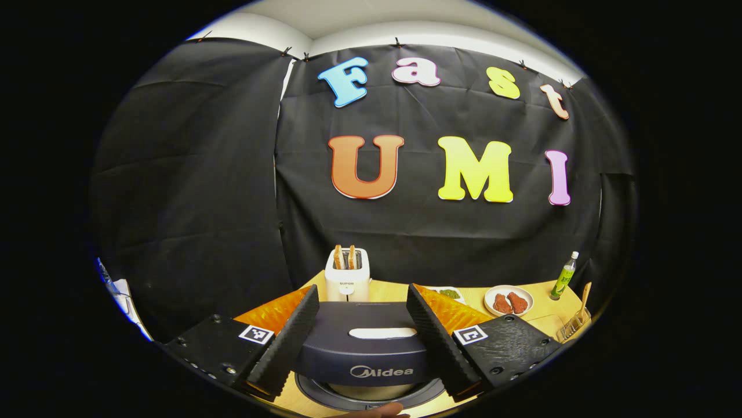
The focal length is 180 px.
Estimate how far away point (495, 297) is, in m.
0.472
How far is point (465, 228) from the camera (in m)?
0.699
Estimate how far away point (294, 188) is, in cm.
77.2
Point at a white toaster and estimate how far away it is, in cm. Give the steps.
Location: (346, 273)
Opposite edges: (324, 273), (369, 273)
Span in the image = 369 - 324 = 45 px
Physical span ≈ 11.8 cm
Depth = focal length * physical span / span in the image = 180 * 11.8 / 45 = 47.2 cm
